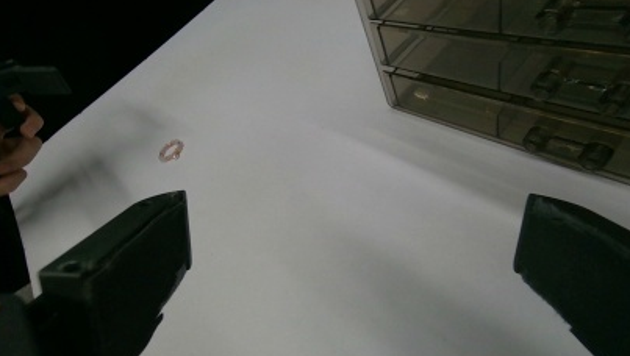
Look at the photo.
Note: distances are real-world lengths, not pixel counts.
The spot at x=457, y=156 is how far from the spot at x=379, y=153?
The Euclidean distance from the spot at x=379, y=153 to the spot at x=457, y=156 measures 50 mm.
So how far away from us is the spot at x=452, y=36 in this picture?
Relative to the camera, the spot at x=452, y=36 sits at a depth of 163 mm.
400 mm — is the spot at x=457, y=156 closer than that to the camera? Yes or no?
Yes
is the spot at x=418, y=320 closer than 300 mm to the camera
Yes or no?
Yes
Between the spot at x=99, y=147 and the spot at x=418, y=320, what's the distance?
The distance separating the spot at x=99, y=147 and the spot at x=418, y=320 is roughly 428 mm.
